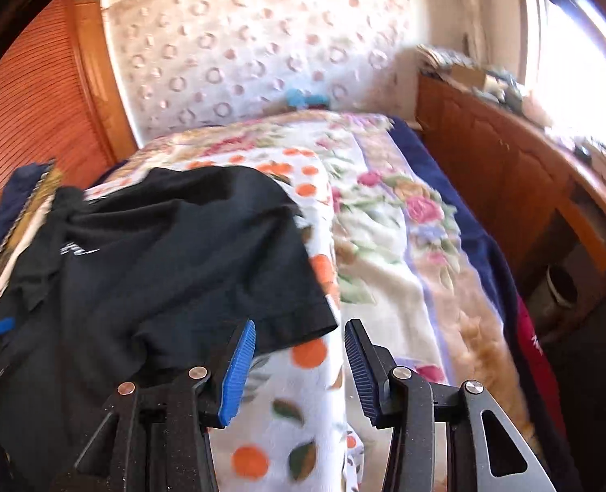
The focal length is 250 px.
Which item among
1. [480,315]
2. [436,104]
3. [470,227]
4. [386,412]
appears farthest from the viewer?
[436,104]

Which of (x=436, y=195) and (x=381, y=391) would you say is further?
(x=436, y=195)

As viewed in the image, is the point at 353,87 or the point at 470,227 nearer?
the point at 470,227

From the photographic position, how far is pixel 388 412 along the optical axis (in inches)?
2.40

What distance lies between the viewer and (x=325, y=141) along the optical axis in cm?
86.7

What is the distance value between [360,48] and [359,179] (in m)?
1.43

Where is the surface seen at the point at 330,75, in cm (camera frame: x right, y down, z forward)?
(19.9, -124.5, 154.1)

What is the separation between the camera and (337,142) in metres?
0.86

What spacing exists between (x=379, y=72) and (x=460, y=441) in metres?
2.01

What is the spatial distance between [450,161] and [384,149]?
802 millimetres

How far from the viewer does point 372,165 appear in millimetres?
724

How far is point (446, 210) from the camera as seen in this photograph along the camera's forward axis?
557 mm

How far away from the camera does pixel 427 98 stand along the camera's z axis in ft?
4.66

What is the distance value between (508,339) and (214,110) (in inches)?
85.61

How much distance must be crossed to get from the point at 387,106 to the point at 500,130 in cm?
103.0

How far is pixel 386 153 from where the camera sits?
2.570 ft

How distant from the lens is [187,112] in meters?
1.73

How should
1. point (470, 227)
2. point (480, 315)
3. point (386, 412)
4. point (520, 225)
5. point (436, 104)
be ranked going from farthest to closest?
point (436, 104) → point (520, 225) → point (470, 227) → point (480, 315) → point (386, 412)

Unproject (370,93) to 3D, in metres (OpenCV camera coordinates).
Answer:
(0.494, -1.137, 1.586)

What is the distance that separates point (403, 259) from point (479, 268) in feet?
0.56

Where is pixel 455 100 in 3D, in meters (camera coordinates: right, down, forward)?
(0.883, -0.868, 1.106)

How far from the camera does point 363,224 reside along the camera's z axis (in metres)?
0.53
